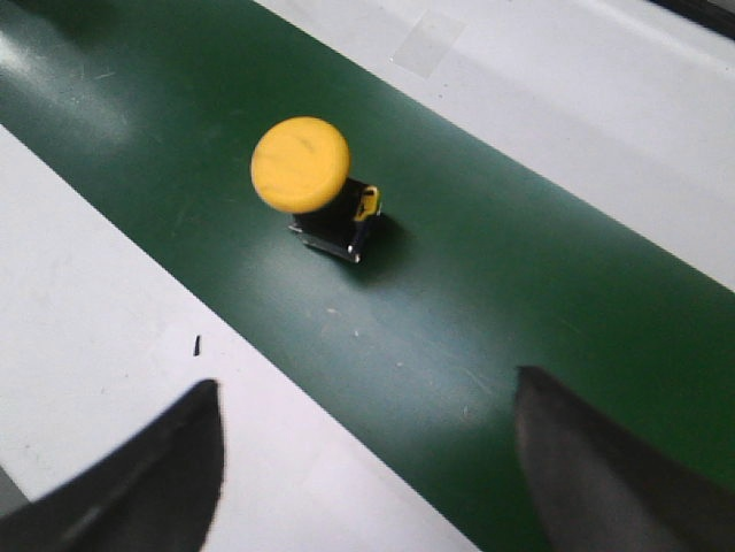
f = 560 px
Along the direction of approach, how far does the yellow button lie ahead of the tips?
9.6 cm ahead.
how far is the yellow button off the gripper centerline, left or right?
From here, 2.6 cm left.
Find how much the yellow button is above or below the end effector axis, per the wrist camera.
Target offset 3.4 cm up.
